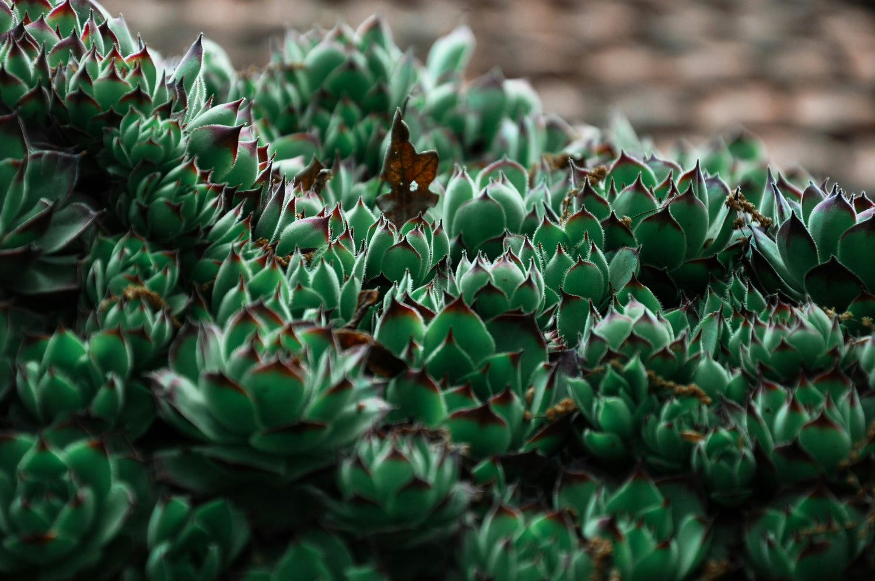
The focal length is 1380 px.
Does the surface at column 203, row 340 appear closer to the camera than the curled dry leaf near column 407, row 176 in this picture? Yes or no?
Yes.

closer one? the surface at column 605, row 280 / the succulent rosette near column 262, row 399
succulent rosette near column 262, row 399

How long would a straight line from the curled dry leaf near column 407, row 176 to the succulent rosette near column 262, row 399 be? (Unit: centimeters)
15.8

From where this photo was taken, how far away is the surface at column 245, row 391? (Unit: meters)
0.350

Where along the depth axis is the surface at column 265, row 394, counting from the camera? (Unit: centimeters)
34.9

